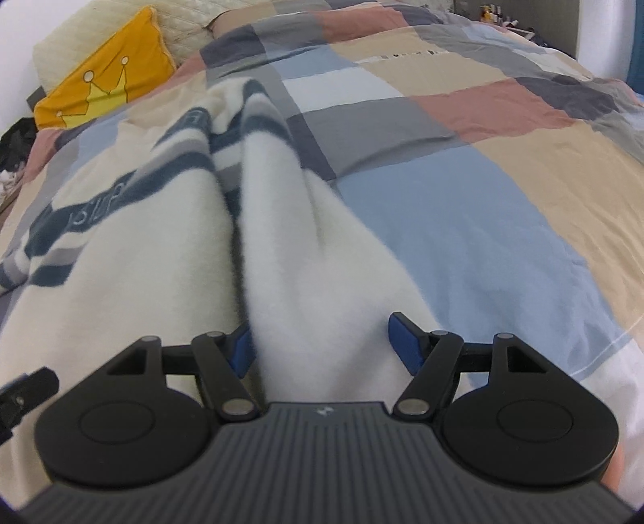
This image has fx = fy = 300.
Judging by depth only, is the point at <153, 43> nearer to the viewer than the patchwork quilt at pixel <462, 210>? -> No.
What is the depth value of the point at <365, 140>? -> 32.3 centimetres.
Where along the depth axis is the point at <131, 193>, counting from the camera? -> 23.2 centimetres.
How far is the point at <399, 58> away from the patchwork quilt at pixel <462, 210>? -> 48.1 centimetres.
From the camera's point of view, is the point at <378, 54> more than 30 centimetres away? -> Yes.
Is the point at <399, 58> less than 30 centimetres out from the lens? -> No.
